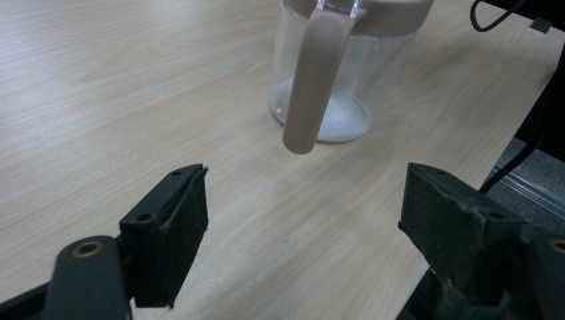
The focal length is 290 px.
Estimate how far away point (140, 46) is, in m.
0.248
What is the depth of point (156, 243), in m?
0.065
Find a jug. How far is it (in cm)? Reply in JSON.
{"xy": [344, 38], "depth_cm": 11.7}
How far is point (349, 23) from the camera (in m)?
0.118
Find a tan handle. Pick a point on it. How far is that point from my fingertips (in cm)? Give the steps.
Where the fingertips would meet: at (307, 179), depth: about 11.4 cm
Tan handle: at (331, 24), depth: about 11.5 cm
Forward = object depth - fingertip depth = 11.5 - 11.4 = 0.1 cm
Right of the fingertips: about 1.0 cm
Down from the fingertips: about -6.2 cm
Straight-line distance = sqrt(forward^2 + right^2 + down^2) = sqrt(0.1^2 + 1.0^2 + (-6.2)^2) = 6.3 cm
